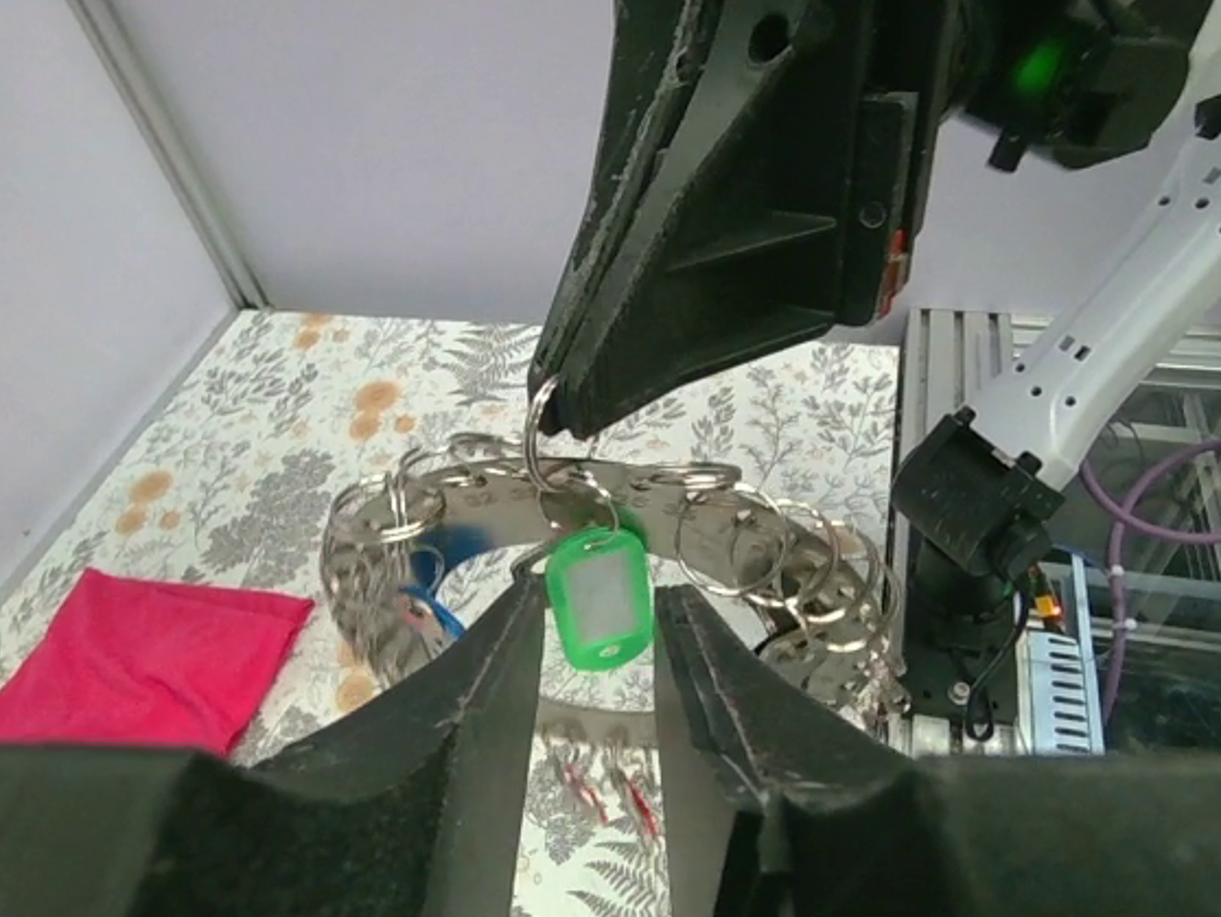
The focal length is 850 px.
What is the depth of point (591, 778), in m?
0.544
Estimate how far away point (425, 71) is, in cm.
74.1
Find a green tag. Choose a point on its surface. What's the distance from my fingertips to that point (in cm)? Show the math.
Where the fingertips would meet: at (591, 602), depth ≈ 14.9 cm
Green tag: at (596, 570), depth ≈ 16.0 cm
Ahead = object depth - fingertip depth = 16.0 - 14.9 = 1.1 cm
Right of the fingertips ≈ 0.1 cm
Down from the fingertips ≈ -0.5 cm
Distance = sqrt(ahead^2 + right^2 + down^2) = sqrt(1.1^2 + 0.1^2 + (-0.5)^2) = 1.2 cm
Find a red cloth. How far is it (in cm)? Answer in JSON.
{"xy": [143, 664], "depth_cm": 62.8}
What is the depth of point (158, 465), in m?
0.798
